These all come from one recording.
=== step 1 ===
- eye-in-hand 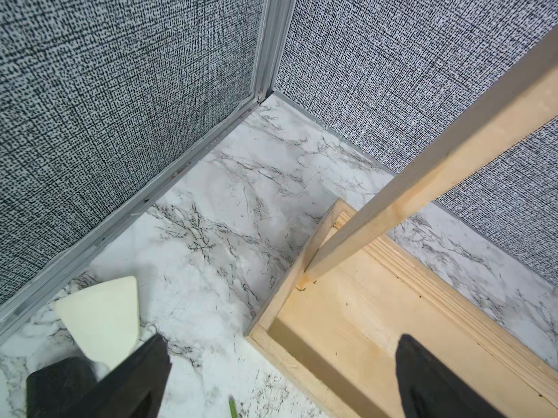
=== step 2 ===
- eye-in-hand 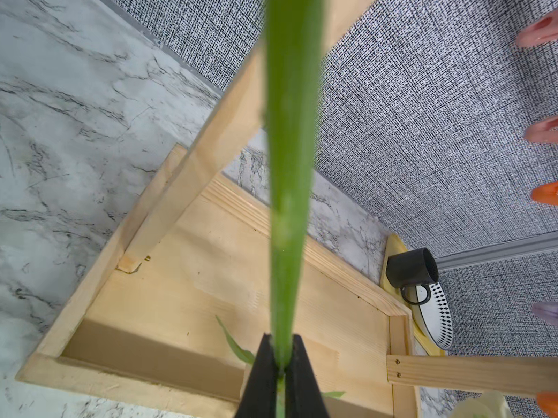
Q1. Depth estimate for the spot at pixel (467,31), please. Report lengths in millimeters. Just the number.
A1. 358

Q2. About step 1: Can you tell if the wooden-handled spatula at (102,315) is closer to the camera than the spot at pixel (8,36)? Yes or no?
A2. no

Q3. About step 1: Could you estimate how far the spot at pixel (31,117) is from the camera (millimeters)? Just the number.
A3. 218

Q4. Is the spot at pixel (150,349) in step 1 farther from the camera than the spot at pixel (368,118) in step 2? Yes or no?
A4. no

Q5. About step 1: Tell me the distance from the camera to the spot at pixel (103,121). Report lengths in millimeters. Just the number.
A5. 280

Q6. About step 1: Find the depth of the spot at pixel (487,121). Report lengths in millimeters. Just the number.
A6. 114

